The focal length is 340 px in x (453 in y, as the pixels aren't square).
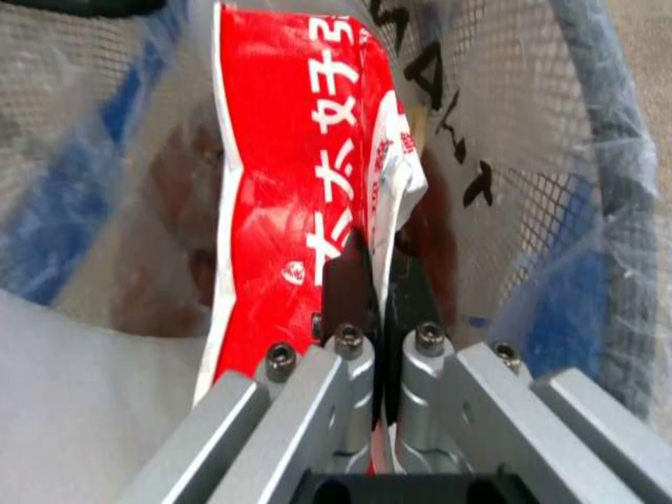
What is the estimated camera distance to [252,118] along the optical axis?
14.1cm

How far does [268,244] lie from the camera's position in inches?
5.33

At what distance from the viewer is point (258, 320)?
131 mm

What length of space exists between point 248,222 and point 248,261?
1.2 centimetres

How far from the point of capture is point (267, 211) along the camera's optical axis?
13.8 centimetres

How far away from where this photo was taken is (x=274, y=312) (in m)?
0.131

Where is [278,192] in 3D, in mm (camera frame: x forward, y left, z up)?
(139, 24, 16)

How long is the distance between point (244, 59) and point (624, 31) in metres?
0.810

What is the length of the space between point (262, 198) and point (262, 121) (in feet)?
0.079

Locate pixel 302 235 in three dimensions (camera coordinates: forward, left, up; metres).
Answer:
(0.135, 0.014, 0.003)

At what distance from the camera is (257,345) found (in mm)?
129

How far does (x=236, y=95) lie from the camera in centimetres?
14.0

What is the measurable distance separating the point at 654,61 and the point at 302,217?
2.624 feet

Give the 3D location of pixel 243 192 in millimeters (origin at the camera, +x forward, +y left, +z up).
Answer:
(140, 38, 16)

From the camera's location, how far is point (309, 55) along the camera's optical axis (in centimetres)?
13.7

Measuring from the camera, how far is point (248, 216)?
13.8cm
